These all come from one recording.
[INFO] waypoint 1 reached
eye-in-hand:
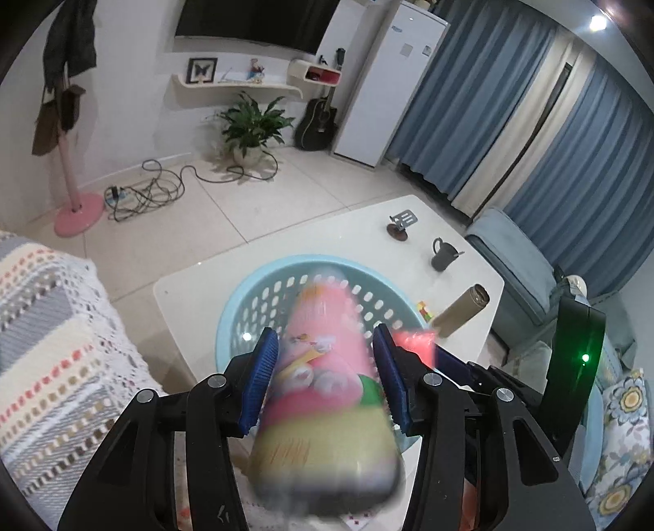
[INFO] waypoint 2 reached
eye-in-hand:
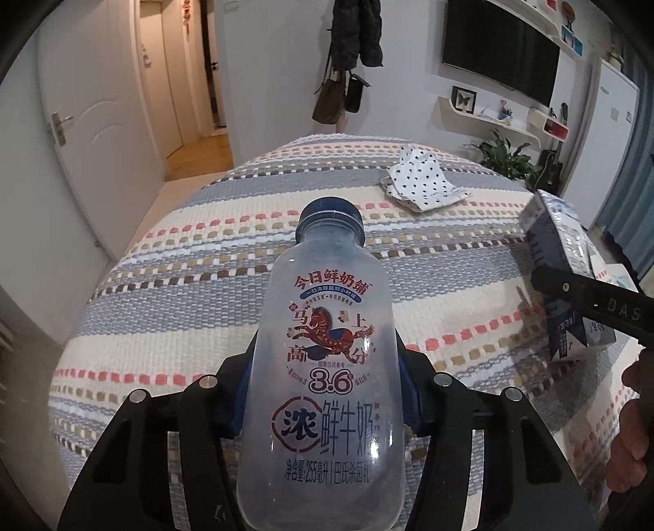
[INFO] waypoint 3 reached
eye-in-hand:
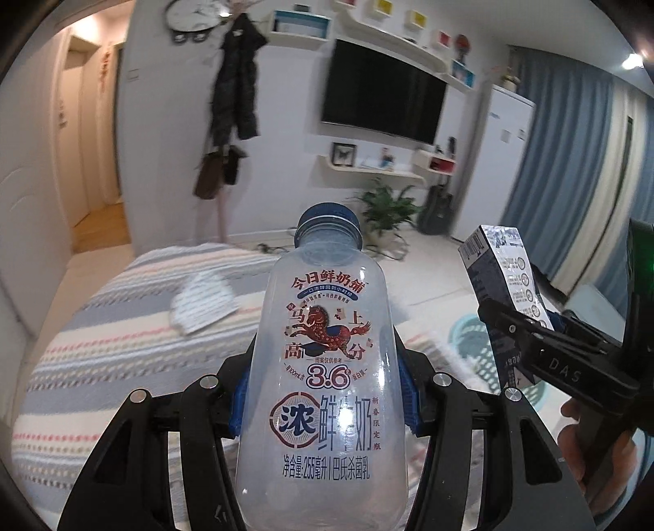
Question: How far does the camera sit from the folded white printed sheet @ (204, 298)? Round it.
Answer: 0.3 m

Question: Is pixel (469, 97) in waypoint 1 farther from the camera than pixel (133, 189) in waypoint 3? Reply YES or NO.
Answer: YES

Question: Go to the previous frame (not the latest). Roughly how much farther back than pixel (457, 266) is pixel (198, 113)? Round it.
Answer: 2.1 m

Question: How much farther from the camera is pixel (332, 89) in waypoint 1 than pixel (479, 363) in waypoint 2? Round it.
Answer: 1.6 m

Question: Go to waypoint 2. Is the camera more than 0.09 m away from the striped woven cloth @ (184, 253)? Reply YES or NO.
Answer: YES

